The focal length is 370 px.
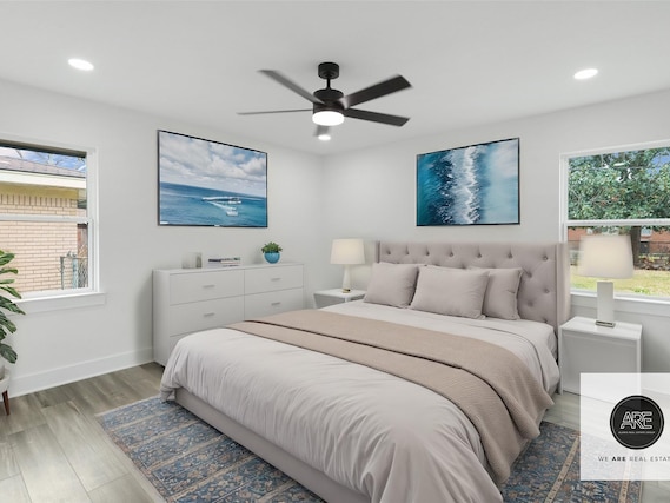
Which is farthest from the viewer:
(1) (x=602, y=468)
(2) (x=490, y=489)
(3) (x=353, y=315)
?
(3) (x=353, y=315)

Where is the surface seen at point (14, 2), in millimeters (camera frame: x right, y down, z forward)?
(-1655, -1285, 1955)

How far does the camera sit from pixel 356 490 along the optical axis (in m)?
1.56

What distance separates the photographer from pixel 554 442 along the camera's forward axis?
2.28 meters

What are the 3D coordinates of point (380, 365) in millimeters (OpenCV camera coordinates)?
(246, 611, 2003)

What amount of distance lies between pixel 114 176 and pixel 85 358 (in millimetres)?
1680

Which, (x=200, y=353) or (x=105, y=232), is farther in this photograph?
(x=105, y=232)

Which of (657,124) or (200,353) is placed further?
(657,124)

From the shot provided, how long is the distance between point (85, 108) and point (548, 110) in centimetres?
417

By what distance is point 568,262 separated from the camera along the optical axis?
3.30m

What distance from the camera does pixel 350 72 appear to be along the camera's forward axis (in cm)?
268

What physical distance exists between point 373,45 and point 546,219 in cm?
237

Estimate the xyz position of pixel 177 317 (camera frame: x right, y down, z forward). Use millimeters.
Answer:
(-1515, 633, 3615)

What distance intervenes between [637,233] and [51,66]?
4790 millimetres

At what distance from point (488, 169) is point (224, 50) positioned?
9.04ft

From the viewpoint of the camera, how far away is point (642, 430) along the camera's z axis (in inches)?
90.4

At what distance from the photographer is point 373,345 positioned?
2359mm

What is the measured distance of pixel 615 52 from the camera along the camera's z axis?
237 centimetres

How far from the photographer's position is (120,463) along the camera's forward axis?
2123 millimetres

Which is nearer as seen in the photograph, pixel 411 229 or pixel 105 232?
pixel 105 232

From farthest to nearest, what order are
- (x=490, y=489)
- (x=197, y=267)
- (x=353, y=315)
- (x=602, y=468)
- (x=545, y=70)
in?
(x=197, y=267) → (x=353, y=315) → (x=545, y=70) → (x=602, y=468) → (x=490, y=489)

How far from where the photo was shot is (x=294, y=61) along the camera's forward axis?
253cm

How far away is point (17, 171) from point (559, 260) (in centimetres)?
465
